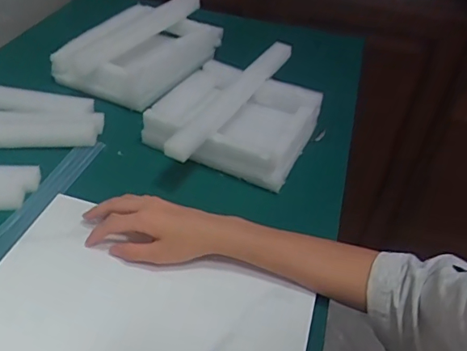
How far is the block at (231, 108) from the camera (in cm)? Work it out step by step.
Endpoints: (146, 109), (297, 158)
Actual size: about 21.7 cm
Size in pixels = sqrt((297 - 146)^2 + (158 - 109)^2) = 159 px
Focal length: about 490 px
Depth = focal length * actual size / size in pixels = 490 * 21.7 / 159 = 66.9 cm
